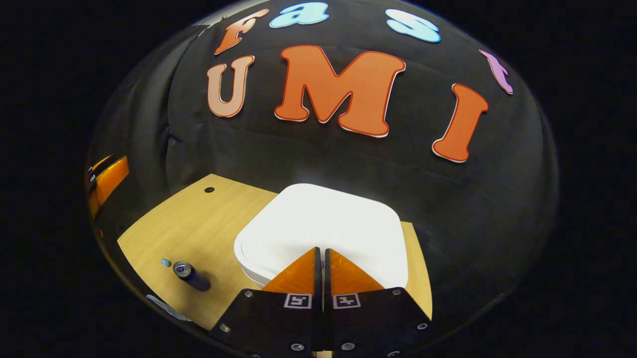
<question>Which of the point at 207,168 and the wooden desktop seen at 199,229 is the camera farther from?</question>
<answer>Farther: the point at 207,168</answer>
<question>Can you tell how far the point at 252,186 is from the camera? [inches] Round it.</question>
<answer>28 in from the camera.</answer>
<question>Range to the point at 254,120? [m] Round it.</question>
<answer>That's 0.51 m.</answer>
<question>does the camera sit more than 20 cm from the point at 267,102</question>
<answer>Yes</answer>
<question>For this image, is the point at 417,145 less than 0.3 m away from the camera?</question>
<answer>No</answer>
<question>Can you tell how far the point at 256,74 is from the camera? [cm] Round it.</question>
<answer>Close to 39 cm.</answer>
